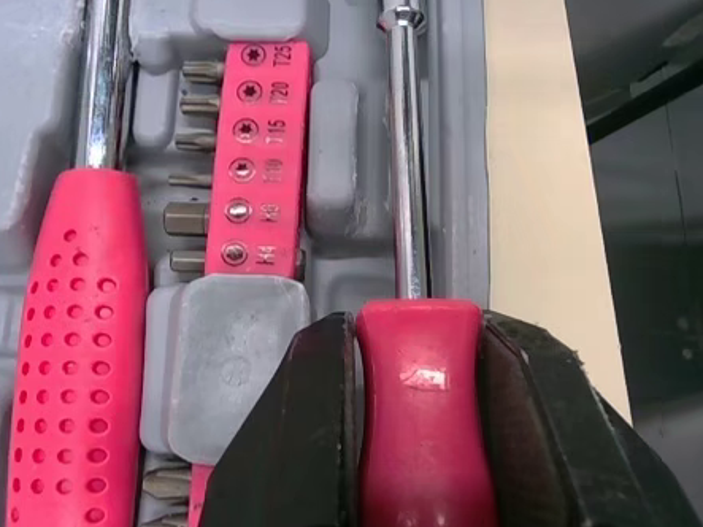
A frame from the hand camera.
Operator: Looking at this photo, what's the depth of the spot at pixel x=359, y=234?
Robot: 4.5 in.
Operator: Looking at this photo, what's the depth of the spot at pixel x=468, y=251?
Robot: 4.1 in.
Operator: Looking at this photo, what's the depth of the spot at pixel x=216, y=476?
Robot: 2.5 in.
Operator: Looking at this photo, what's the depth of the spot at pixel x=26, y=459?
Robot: 3.9 in.
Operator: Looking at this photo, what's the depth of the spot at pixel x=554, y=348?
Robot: 3.1 in.
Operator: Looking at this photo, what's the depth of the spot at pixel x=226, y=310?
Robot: 4.1 in.
